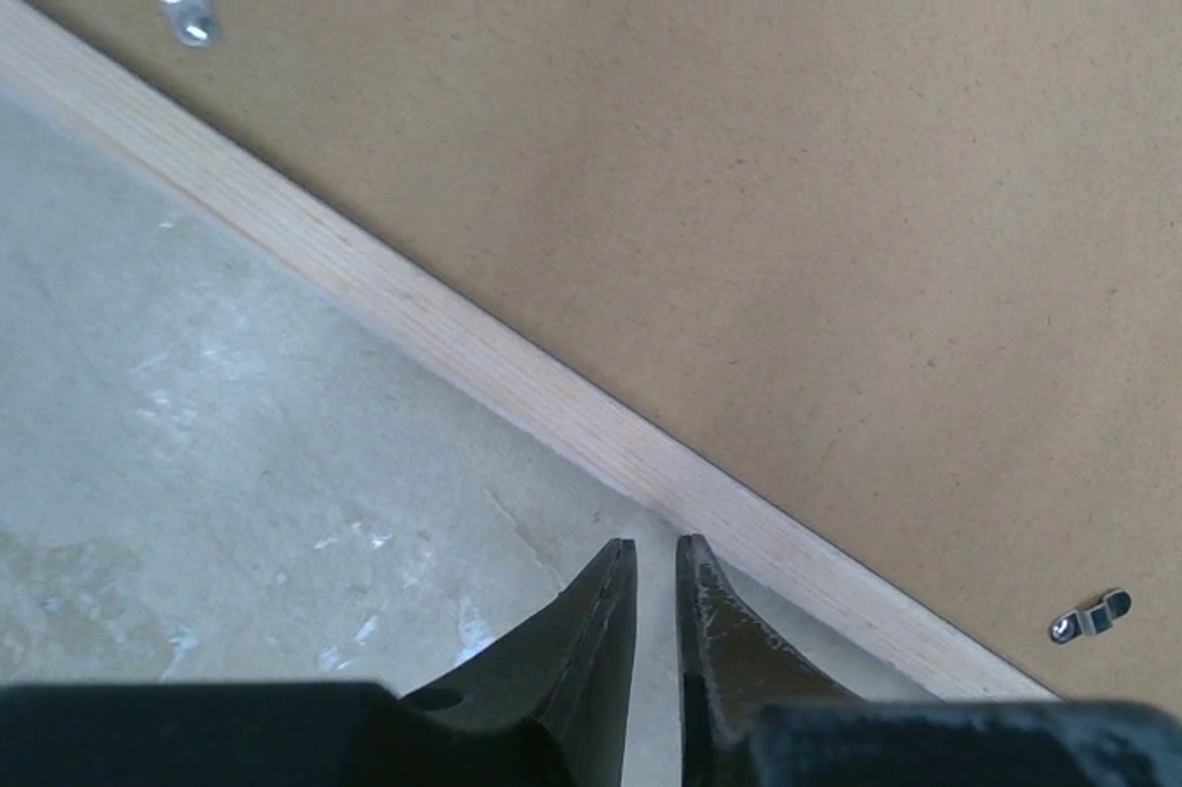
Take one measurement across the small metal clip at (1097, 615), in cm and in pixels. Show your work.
Real span ≈ 2.3 cm
Opposite edges: (1051, 639), (1129, 600)
Span in pixels = √((1129 − 1051)² + (639 − 600)²) = 87 px
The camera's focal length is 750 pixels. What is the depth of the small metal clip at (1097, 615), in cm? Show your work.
Distance from the camera = focal length × real span / span in pixels = 750 × 2.3 / 87 = 19.8 cm
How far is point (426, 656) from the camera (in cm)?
17.1
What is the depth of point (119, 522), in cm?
15.5
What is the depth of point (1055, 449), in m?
0.181
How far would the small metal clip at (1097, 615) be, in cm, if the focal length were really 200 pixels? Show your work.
Distance from the camera = focal length × real span / span in pixels = 200 × 2.3 / 87 = 5.3 cm
